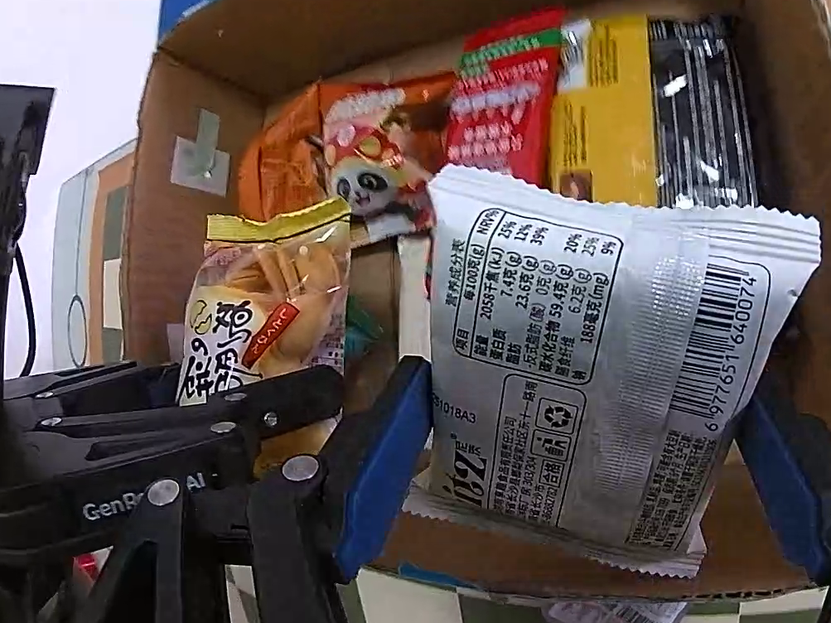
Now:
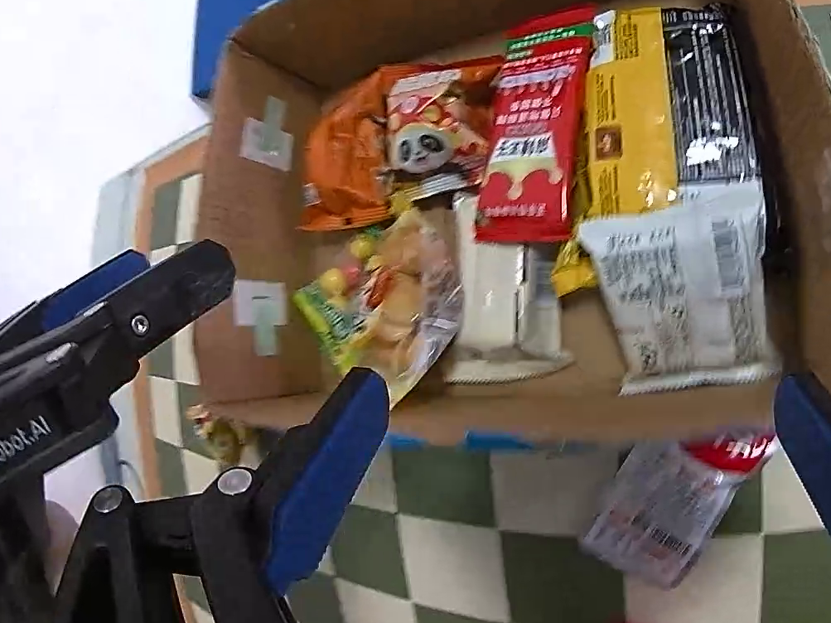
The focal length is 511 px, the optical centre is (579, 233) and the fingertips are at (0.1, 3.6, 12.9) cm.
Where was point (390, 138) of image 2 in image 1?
[326, 173]
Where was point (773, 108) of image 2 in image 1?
[785, 153]
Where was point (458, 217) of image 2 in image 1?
[402, 266]
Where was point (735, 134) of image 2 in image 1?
[734, 186]
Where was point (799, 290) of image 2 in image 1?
[805, 378]
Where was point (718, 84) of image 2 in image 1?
[716, 121]
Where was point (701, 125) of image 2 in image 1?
[692, 173]
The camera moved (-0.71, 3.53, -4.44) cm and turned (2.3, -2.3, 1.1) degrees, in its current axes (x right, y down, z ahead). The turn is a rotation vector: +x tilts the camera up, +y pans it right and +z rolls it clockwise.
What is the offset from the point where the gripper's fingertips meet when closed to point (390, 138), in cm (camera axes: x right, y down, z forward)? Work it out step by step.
Match in image 1: (326, 173)
Lens distortion: noticeable, but triangulation still works here
Corrected for the turn = (326, 173) rotated by (-2.3, 2.3, -1.1) degrees = (351, 199)
Disparity in y = 199 − 138 = 61 px
Pixels from centre = 199 − 233 = -34 px
Depth = (focal length × move down − pixels from centre × move ahead) ÷ disparity = (511 × 3.53 − (-34) × (-4.44)) ÷ 61 = (1803.83 − 150.96) ÷ 61 = 1652.87 ÷ 61 = 27.1 cm
Right of the camera ≈ -10.6 cm
Down from the camera ≈ -5.4 cm
From the fingertips = (right, down, depth) − fingertips = (-10.6, -5.4, 27.1) − (0.1, 3.6, 12.9) = (-10.7, -9.0, 14.2) cm
Between the fingers? no
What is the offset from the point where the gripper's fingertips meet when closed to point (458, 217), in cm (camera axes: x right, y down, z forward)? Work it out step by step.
Match in image 1: (402, 266)
Lens distortion: small
Corrected for the turn = (402, 266) rotated by (-2.3, 2.3, -1.1) degrees = (425, 289)
Disparity in y = 289 − 217 = 72 px
Pixels from centre = 289 − 233 = 56 px
Depth = (focal length × move down − pixels from centre × move ahead) ÷ disparity = (511 × 3.53 − 56 × (-4.44)) ÷ 72 = (1803.83 − (-248.64)) ÷ 72 = 2052.47 ÷ 72 = 28.5 cm
Right of the camera ≈ -6.9 cm
Down from the camera ≈ -0.9 cm
From the fingertips = (right, down, depth) − fingertips = (-6.9, -0.9, 28.5) − (0.1, 3.6, 12.9) = (-7.0, -4.5, 15.6) cm
Between the fingers? no
